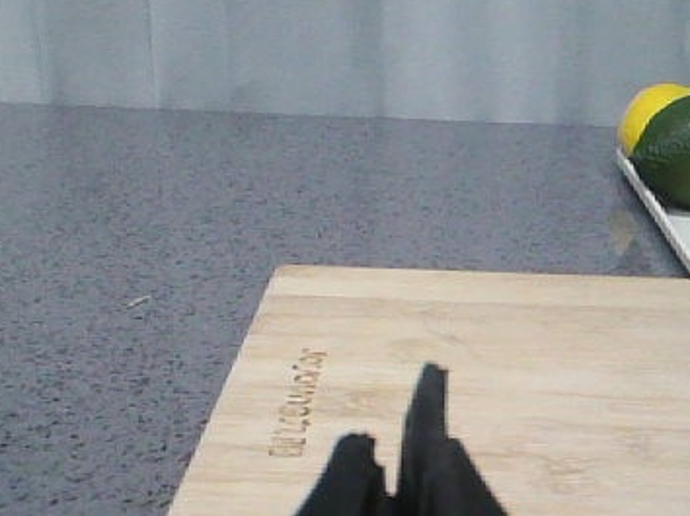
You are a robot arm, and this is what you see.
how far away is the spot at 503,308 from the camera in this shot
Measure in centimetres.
37.0
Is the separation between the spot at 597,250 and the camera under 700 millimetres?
yes
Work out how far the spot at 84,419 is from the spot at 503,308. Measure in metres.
0.159
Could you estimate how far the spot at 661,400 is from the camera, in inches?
11.8
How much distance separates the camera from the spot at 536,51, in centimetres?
75.4
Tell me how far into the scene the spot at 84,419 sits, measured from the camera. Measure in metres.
0.323
